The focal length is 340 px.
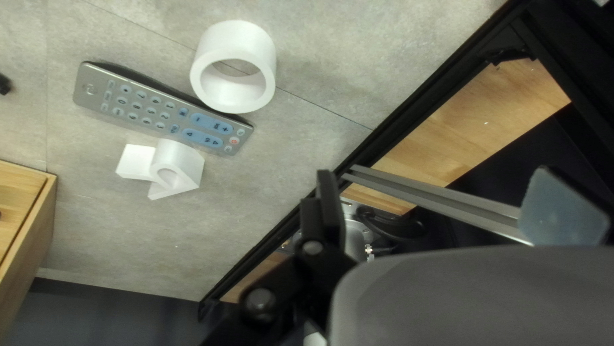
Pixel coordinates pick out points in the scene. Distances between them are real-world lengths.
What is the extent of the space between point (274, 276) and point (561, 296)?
0.237 ft

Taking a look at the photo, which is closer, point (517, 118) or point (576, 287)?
point (576, 287)

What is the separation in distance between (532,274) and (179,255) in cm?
59.3

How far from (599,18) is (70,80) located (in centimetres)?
40.1

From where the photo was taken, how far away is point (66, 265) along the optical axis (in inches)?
24.34

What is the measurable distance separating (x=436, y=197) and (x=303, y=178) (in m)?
0.190

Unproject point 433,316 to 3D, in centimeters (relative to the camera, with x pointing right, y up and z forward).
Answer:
(2.7, -2.8, 7.1)

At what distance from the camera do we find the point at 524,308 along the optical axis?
0.234 feet

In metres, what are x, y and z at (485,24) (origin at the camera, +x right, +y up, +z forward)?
(0.145, 0.125, 0.278)

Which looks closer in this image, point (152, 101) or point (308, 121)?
point (152, 101)

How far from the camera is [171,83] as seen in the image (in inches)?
12.48

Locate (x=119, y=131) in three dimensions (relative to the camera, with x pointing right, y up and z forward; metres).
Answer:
(-0.195, 0.051, 0.364)

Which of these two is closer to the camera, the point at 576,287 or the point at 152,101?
the point at 576,287

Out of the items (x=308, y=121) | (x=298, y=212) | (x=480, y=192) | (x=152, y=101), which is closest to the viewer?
(x=152, y=101)

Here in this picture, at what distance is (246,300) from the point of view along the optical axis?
98mm

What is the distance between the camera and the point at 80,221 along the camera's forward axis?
19.76 inches

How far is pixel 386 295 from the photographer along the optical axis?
7.7 cm

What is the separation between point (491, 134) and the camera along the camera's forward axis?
0.381 m

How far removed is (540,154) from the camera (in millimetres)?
361

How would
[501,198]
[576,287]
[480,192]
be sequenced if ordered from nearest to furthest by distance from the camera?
[576,287]
[501,198]
[480,192]

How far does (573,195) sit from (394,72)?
0.698ft

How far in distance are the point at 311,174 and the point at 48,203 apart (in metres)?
0.321

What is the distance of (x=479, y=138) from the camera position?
38.7cm
